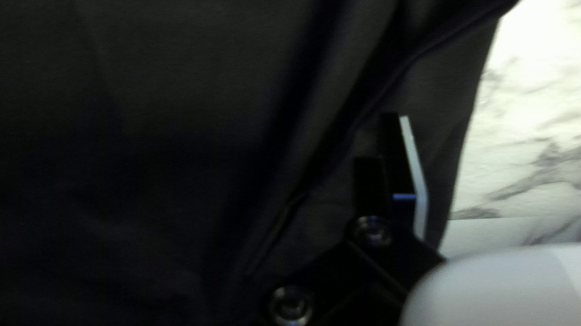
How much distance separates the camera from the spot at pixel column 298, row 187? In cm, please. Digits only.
23.5
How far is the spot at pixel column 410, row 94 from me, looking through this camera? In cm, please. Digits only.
21.6
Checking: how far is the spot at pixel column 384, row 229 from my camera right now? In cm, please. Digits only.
10.2
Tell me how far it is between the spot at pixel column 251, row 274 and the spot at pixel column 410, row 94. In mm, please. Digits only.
114
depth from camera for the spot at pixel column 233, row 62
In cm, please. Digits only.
19.3
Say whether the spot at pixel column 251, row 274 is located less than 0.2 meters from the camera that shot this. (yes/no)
No
